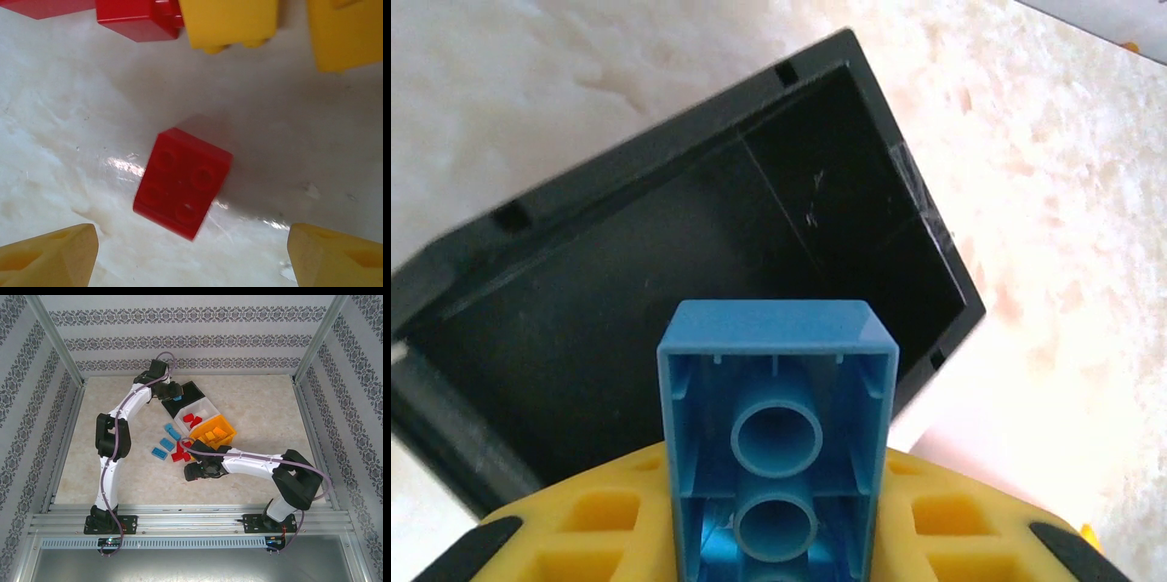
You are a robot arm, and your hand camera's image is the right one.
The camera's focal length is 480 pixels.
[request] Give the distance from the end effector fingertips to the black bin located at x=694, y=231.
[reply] Roughly 13.4 centimetres
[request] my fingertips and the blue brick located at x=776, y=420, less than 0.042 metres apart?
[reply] Yep
